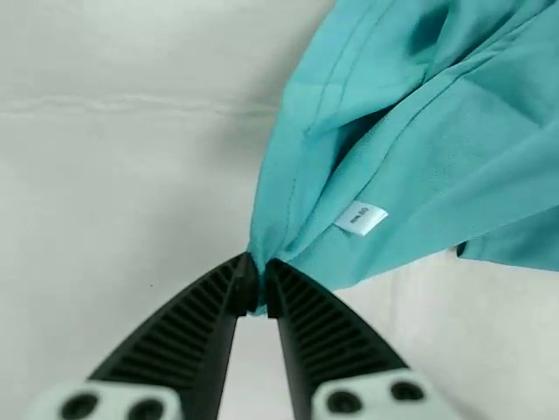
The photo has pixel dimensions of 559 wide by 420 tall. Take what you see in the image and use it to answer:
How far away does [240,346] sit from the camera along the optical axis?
26.6 centimetres

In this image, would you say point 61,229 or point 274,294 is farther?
point 61,229

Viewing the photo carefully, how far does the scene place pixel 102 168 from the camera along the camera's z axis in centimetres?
24.5

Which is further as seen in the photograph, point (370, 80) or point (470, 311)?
point (470, 311)

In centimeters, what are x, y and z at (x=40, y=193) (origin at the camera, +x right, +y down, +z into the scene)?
(-15.3, -1.1, 25.5)

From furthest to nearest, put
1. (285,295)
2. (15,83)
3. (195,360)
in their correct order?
(15,83)
(285,295)
(195,360)

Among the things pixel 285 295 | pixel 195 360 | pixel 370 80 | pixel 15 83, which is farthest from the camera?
pixel 15 83

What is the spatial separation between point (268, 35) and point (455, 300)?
18.8 cm

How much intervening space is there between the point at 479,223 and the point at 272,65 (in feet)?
0.446

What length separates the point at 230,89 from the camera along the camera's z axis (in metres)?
0.224

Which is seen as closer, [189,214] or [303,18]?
[303,18]

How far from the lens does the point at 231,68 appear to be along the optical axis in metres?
0.221

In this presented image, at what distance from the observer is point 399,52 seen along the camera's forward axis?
19.7 centimetres

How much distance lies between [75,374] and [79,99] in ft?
0.641

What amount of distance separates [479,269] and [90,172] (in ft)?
0.795

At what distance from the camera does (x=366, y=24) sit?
7.52 inches

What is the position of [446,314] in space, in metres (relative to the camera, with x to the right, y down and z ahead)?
(0.102, 0.063, 0.242)

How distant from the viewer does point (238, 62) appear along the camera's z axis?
0.220m

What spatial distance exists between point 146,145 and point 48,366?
0.604ft

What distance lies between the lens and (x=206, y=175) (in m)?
0.238

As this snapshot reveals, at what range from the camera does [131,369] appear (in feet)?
0.272

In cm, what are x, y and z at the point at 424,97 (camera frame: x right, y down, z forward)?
(7.1, -5.5, 19.4)

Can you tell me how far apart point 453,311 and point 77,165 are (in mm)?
248
